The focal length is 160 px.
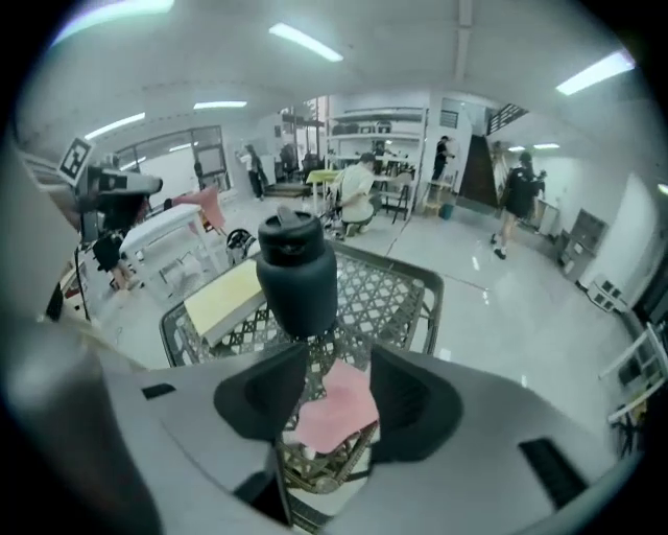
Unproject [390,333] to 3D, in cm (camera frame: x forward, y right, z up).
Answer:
(32.1, 11.6, -14.1)

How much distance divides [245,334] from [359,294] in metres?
0.301

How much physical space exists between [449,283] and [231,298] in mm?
1684

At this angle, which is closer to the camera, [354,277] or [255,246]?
[354,277]

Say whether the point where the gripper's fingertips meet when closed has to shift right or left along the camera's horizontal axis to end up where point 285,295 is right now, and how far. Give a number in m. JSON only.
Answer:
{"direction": "left", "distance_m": 0.069}

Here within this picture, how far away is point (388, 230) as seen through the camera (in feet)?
7.400

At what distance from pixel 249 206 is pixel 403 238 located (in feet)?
12.482

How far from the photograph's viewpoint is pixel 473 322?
3.262 ft

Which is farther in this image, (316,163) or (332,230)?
(316,163)

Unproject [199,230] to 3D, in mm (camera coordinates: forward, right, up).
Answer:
(888, -971, 274)

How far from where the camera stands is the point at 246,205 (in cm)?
380.8

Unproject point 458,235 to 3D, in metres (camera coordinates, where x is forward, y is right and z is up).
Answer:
(2.197, 1.992, 0.553)

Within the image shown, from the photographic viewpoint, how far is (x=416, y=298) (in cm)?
39.2

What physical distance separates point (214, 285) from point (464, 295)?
1747 millimetres

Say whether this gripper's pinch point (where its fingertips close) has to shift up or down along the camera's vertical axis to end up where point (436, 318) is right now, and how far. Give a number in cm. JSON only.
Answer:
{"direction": "down", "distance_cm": 6.2}

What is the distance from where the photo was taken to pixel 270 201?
3947mm

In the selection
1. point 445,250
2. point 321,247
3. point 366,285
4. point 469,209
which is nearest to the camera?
point 321,247

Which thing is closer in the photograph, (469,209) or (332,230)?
(332,230)

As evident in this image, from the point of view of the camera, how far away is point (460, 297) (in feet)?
3.952

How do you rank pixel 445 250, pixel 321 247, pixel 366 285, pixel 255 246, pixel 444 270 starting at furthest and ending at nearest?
pixel 445 250 → pixel 444 270 → pixel 255 246 → pixel 366 285 → pixel 321 247

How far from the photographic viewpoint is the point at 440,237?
2099 mm

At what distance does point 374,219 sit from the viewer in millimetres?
2571

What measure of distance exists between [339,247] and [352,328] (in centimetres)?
33.2

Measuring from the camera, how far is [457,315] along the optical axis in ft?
3.499

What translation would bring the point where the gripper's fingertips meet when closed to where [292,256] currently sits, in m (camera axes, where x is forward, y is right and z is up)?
(0.093, -0.051, 0.069)

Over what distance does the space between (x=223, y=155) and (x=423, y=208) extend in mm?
5945

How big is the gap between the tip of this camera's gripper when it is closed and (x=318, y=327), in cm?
19.6
